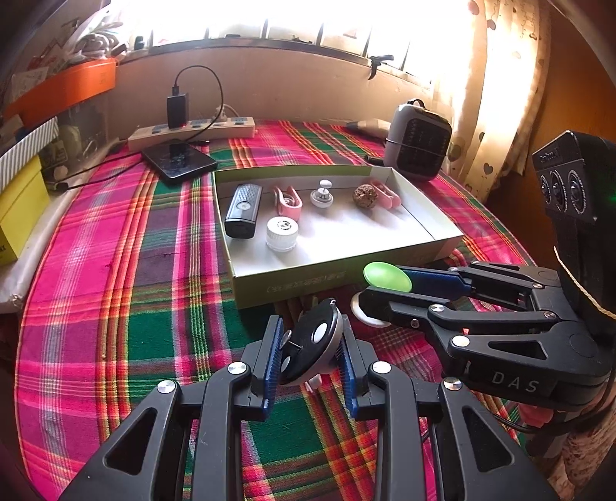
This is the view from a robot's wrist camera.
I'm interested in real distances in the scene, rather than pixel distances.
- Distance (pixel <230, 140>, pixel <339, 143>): 222 millimeters
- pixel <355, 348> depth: 91 millimeters
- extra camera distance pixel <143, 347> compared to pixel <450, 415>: 76 millimeters
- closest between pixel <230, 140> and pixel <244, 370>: pixel <244, 370>
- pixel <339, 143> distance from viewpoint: 452 millimeters
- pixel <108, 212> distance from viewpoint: 204 millimeters
